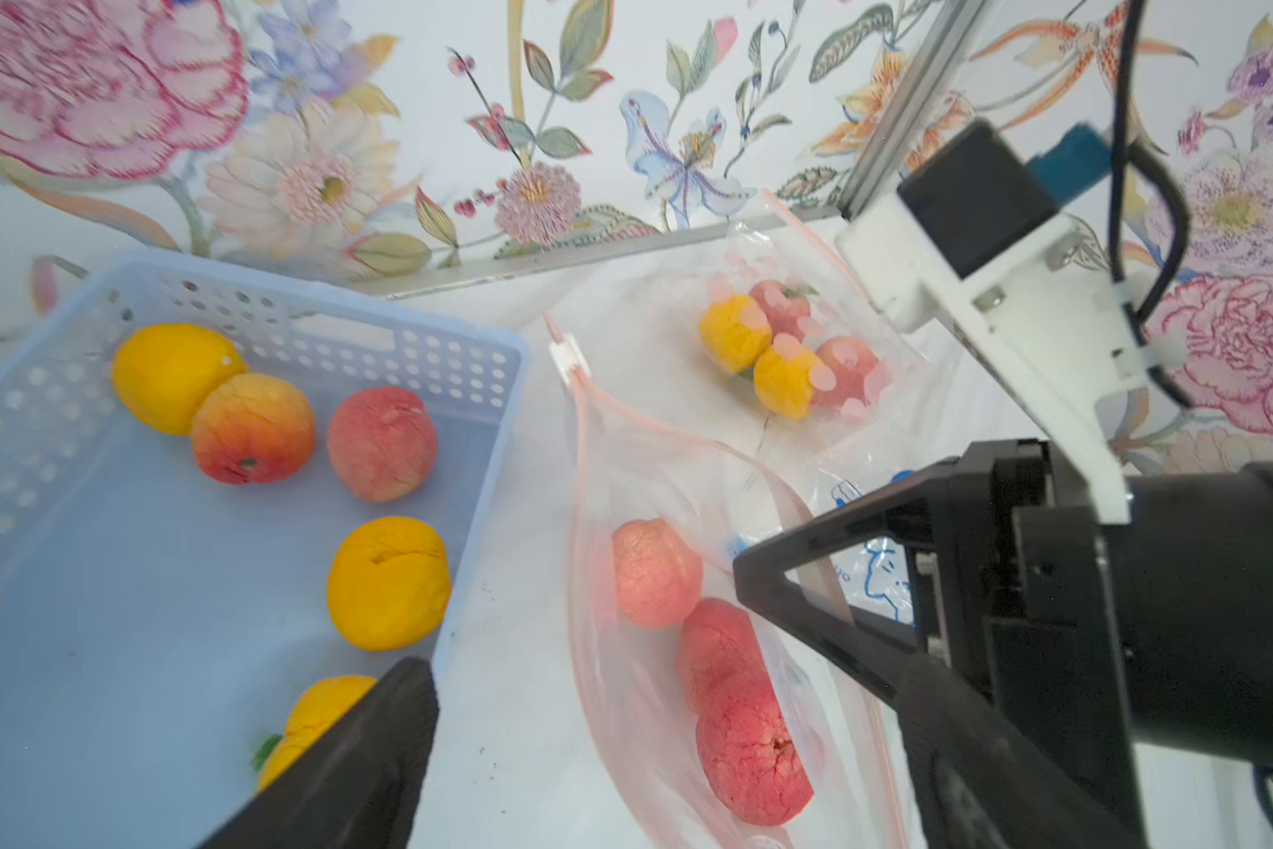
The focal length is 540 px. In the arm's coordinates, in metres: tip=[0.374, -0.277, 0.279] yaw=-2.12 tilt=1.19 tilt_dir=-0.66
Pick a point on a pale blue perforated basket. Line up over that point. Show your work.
Pale blue perforated basket: at (120, 634)
Where the gripper would land: (545, 816)
Error right in the image ≈ -0.232 m
Error up in the image ≈ 0.069 m
Image right, in the arm's axes = (cos(yaw), sin(yaw)) = (cos(-2.12), sin(-2.12)) = (-0.522, -0.853)
Image up, in the arm's axes = (-sin(yaw), cos(yaw)) = (0.853, -0.522)
Move = error right * image right + error up * image up = -0.232 * (-0.522, -0.853) + 0.069 * (0.853, -0.522) = (0.180, 0.162) m
New position = tip + move = (0.374, -0.277) + (0.180, 0.162) = (0.554, -0.115) m
Length of the move = sqrt(0.180^2 + 0.162^2) = 0.242 m
Lined up to begin with (within 0.02 m)? 0.242 >= 0.02, so no
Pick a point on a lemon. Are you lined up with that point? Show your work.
Lemon: at (173, 361)
Where the gripper would land: (545, 816)
Error right in the image ≈ -0.249 m
Error up in the image ≈ 0.194 m
Image right, in the arm's axes = (cos(yaw), sin(yaw)) = (cos(-2.12), sin(-2.12)) = (-0.522, -0.853)
Image up, in the arm's axes = (-sin(yaw), cos(yaw)) = (0.853, -0.522)
Move = error right * image right + error up * image up = -0.249 * (-0.522, -0.853) + 0.194 * (0.853, -0.522) = (0.295, 0.111) m
New position = tip + move = (0.374, -0.277) + (0.295, 0.111) = (0.669, -0.166) m
Length of the move = sqrt(0.295^2 + 0.111^2) = 0.315 m
Lined up (within 0.02 m)? 0.315 >= 0.02, so no
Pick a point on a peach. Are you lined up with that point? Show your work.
Peach: at (383, 442)
Where the gripper would land: (545, 816)
Error right in the image ≈ -0.126 m
Error up in the image ≈ 0.167 m
Image right, in the arm's axes = (cos(yaw), sin(yaw)) = (cos(-2.12), sin(-2.12)) = (-0.522, -0.853)
Image up, in the arm's axes = (-sin(yaw), cos(yaw)) = (0.853, -0.522)
Move = error right * image right + error up * image up = -0.126 * (-0.522, -0.853) + 0.167 * (0.853, -0.522) = (0.208, 0.020) m
New position = tip + move = (0.374, -0.277) + (0.208, 0.020) = (0.582, -0.257) m
Length of the move = sqrt(0.208^2 + 0.020^2) = 0.209 m
Lined up (within 0.02 m)? 0.209 >= 0.02, so no
